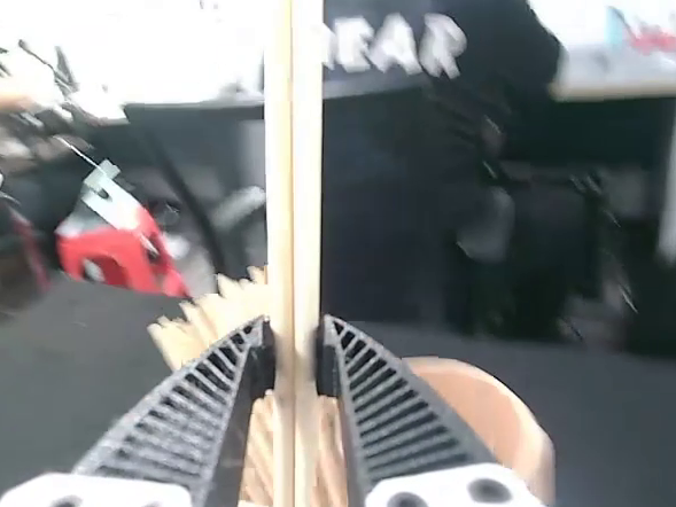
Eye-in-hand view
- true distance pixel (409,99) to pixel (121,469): 60.0 cm
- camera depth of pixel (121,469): 7.9 cm
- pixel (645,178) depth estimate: 149.3 cm
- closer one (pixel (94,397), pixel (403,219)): pixel (94,397)
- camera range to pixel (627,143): 144.7 cm
